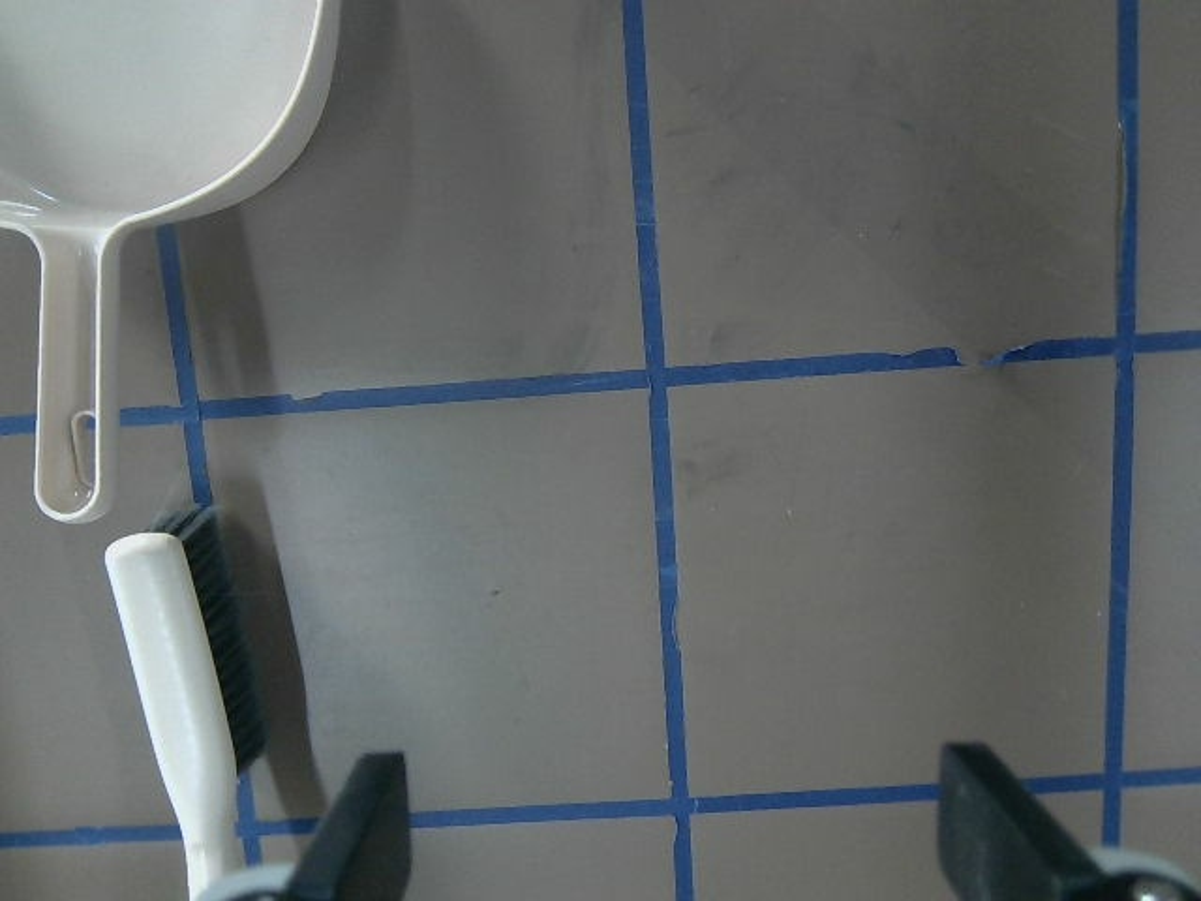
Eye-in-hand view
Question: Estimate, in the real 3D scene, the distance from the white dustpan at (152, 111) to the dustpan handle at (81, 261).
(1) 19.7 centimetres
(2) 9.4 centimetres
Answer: (2) 9.4 centimetres

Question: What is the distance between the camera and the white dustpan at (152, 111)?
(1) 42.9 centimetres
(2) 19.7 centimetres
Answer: (1) 42.9 centimetres

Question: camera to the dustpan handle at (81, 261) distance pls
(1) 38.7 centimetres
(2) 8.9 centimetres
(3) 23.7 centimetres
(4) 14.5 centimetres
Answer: (1) 38.7 centimetres

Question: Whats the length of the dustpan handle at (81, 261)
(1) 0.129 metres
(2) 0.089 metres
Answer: (1) 0.129 metres

